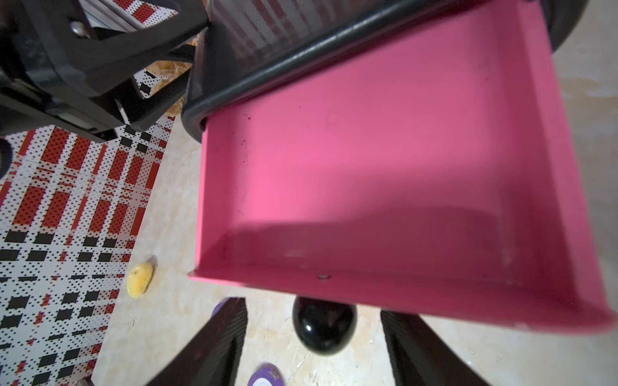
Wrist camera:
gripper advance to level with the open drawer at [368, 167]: 4.3 cm.
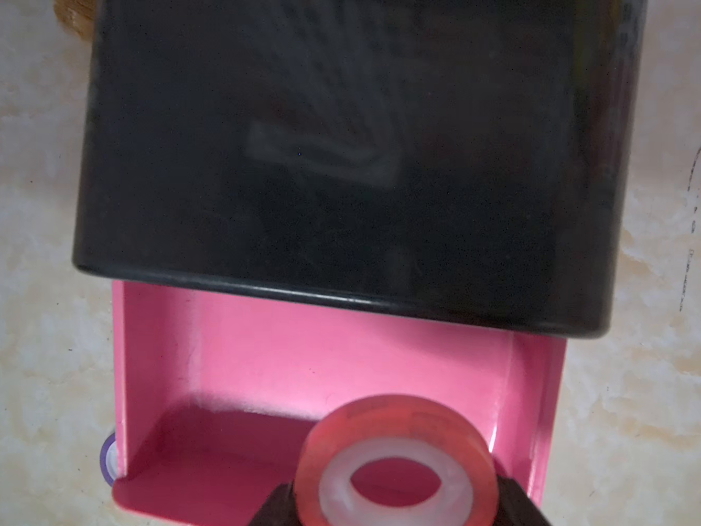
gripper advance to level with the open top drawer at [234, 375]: 7.7 cm.
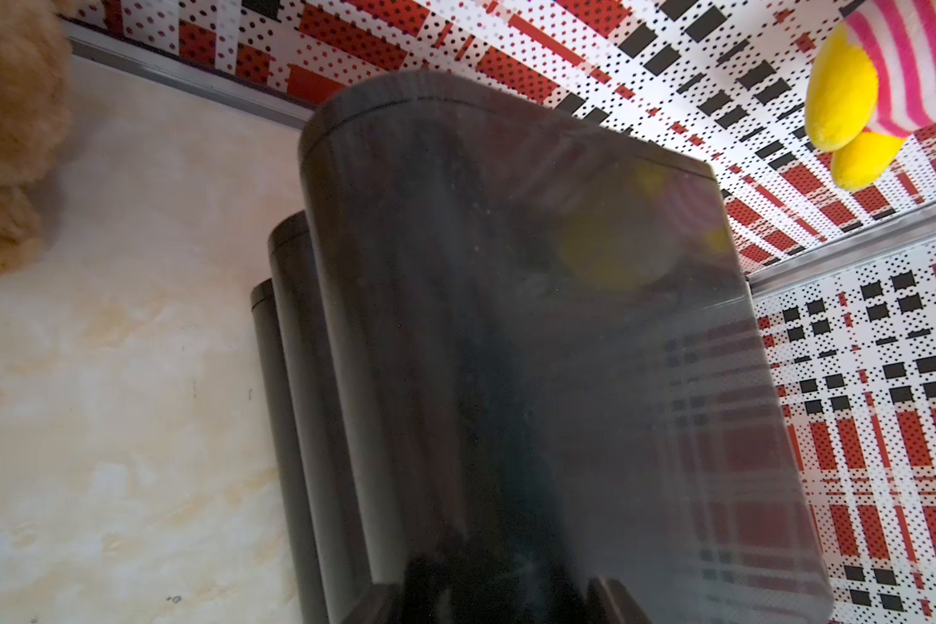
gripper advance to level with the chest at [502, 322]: 4.0 cm.
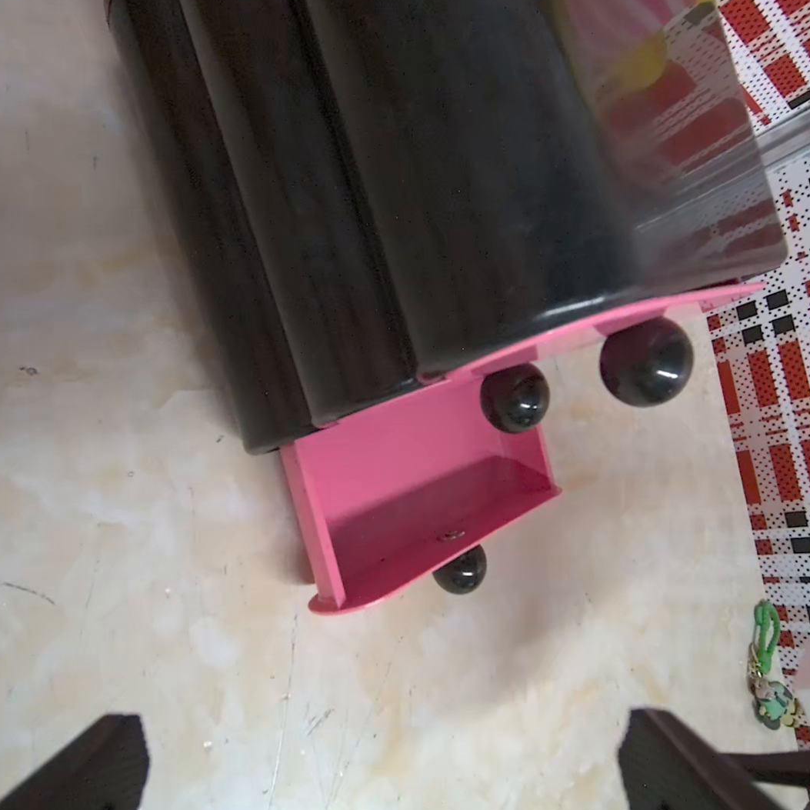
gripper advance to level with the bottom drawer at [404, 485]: 17.9 cm.
